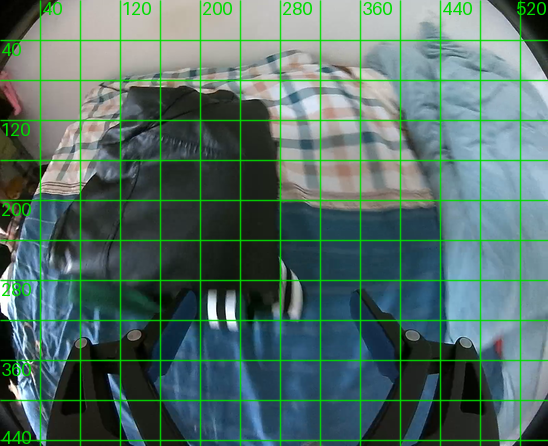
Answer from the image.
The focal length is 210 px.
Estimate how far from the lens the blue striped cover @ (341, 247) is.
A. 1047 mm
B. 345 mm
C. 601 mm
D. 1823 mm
B
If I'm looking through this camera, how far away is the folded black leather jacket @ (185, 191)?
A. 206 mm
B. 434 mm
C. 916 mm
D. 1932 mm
A
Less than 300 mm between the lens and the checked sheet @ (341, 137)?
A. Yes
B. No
B
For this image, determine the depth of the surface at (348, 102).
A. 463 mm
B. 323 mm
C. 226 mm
A
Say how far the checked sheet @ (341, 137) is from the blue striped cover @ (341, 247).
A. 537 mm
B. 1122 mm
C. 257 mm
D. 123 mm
C
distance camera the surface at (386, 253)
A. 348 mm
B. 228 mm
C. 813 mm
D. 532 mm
A
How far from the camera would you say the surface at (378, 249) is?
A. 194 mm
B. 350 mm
B
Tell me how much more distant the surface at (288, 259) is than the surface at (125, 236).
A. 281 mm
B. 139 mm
B
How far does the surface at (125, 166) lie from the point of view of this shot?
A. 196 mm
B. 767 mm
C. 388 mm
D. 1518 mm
A
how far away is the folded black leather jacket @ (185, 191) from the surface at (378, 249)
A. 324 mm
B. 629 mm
A
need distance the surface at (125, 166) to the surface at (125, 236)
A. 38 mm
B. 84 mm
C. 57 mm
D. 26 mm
B
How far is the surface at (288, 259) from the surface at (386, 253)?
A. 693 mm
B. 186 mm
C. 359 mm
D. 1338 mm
B
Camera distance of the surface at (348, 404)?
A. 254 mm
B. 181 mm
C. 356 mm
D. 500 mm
A
